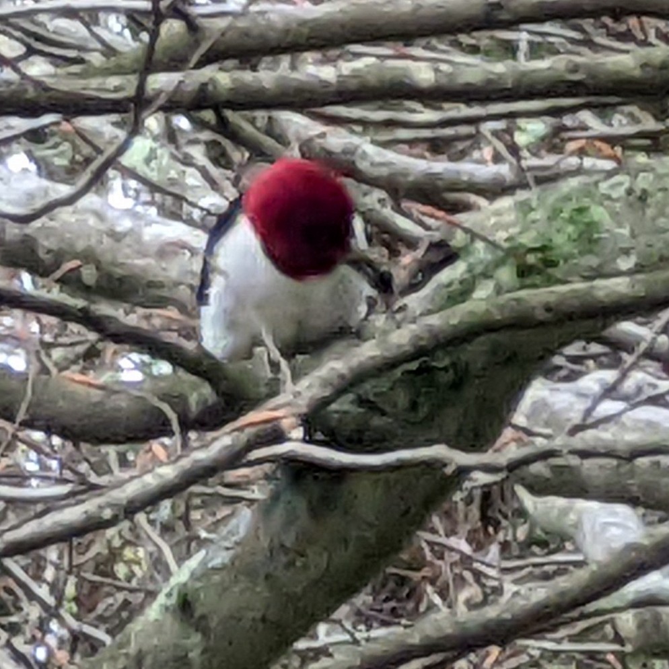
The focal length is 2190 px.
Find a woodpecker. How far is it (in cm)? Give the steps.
Position in the image: (282, 265)
Opposite edges: (233, 360), (328, 170)
Apparent span = √((328 - 233)² + (360 - 170)²) = 212 px
True span ≈ 8.2 cm
Distance from the camera = focal length × true span / apparent span = 2190 × 8.2 / 212 = 84.7 cm
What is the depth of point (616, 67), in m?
0.728
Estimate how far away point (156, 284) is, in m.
0.961
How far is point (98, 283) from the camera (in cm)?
95.7
